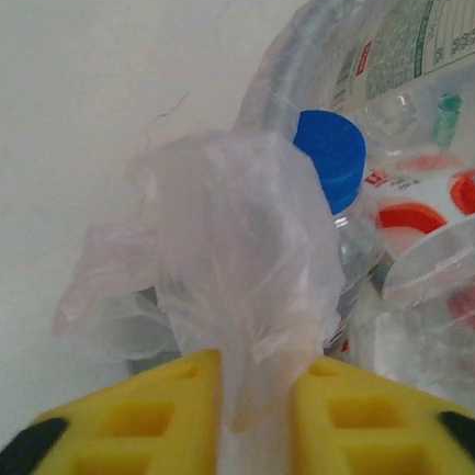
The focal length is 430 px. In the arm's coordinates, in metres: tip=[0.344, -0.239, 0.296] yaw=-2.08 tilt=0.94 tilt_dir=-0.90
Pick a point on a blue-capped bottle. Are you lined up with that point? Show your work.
Blue-capped bottle: pixel (330, 151)
Where the gripper would land if it went straight down: (252, 371)
Offset right in the image ≈ 0.026 m
Offset up in the image ≈ 0.060 m
Image right, in the arm's axes = (cos(yaw), sin(yaw)) = (cos(-2.08), sin(-2.08)) = (-0.487, -0.873)
Image up, in the arm's axes = (-sin(yaw), cos(yaw)) = (0.873, -0.487)
Move = offset right × image right + offset up × image up = 0.026 × (-0.487, -0.873) + 0.060 × (0.873, -0.487) = (0.040, -0.052) m
New position = tip + move = (0.344, -0.239) + (0.040, -0.052) = (0.384, -0.291) m
Distance to move = √(0.040² + (-0.052)²) = 0.066 m
Lined up (within 0.02 m)? 0.066 ≥ 0.02, so no
